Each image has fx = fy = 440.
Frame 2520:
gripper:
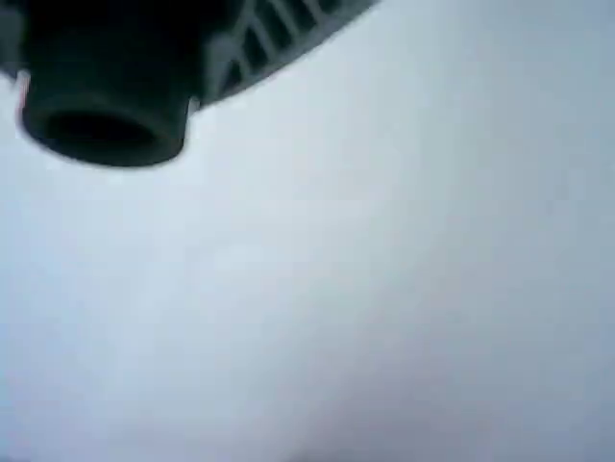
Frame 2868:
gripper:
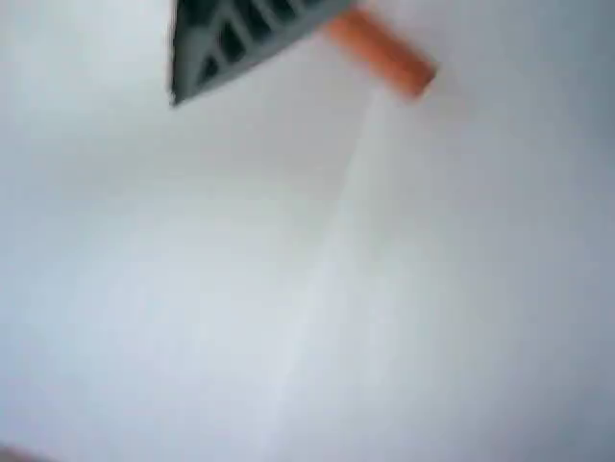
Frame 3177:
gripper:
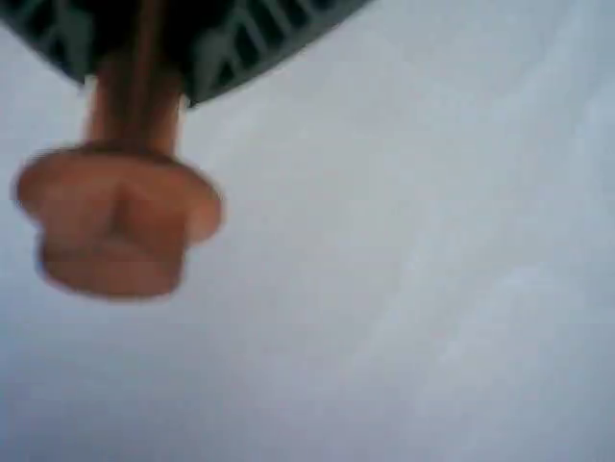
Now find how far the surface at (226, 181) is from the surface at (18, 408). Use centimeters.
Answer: 16.1 cm
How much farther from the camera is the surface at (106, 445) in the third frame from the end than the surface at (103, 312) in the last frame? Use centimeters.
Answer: 6.4 cm
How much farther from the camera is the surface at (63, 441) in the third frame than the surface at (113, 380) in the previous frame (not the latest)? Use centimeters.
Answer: 4.5 cm
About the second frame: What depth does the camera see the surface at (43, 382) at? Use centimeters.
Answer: 17.9 cm
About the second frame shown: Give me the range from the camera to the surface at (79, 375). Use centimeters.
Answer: 18.3 cm
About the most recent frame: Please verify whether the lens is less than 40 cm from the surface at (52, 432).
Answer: yes
